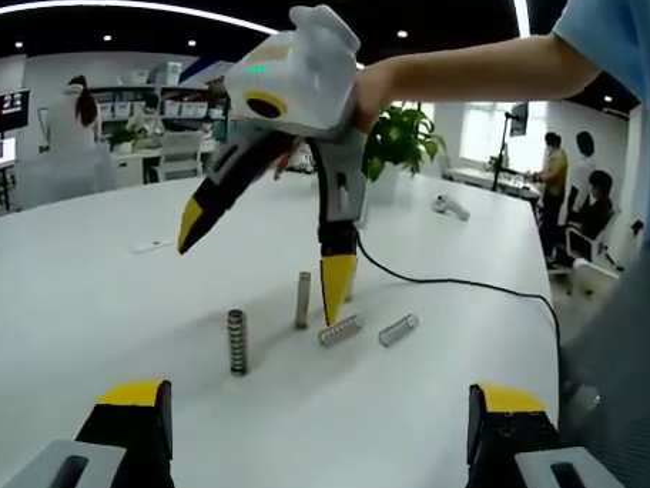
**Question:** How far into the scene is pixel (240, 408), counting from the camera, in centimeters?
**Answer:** Maybe 19.1 centimeters.

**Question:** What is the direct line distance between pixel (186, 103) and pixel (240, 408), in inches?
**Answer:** 235.7 inches

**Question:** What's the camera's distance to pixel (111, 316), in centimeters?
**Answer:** It's roughly 26.2 centimeters from the lens.

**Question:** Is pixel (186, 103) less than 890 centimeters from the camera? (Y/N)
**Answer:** Y

